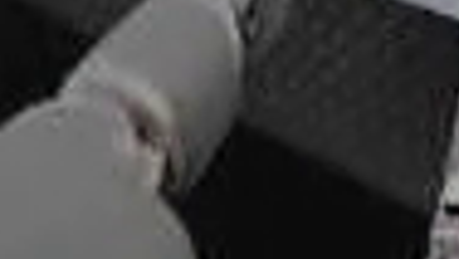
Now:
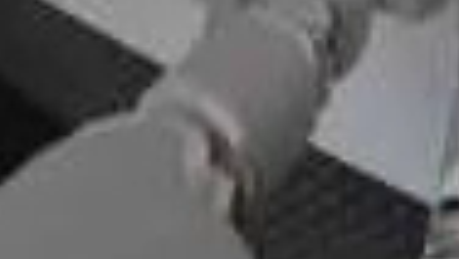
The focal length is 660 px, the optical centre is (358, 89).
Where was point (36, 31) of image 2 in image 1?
out of view
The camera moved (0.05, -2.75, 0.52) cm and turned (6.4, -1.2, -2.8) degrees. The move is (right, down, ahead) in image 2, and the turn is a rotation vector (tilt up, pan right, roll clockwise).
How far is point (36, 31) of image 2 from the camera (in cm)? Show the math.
In image 1: out of view, so can't triangulate
Depth ≈ 36.4 cm
